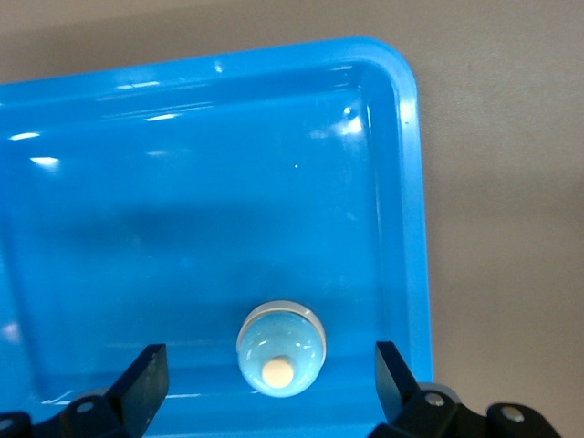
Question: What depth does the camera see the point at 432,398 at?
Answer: 10.4 centimeters.

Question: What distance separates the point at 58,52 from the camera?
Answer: 24.5 centimeters.

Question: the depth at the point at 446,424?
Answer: 9.4 centimeters.

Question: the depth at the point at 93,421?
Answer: 9.7 centimeters.

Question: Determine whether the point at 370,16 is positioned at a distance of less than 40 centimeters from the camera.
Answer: Yes.

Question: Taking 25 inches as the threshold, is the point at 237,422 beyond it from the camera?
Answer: No.

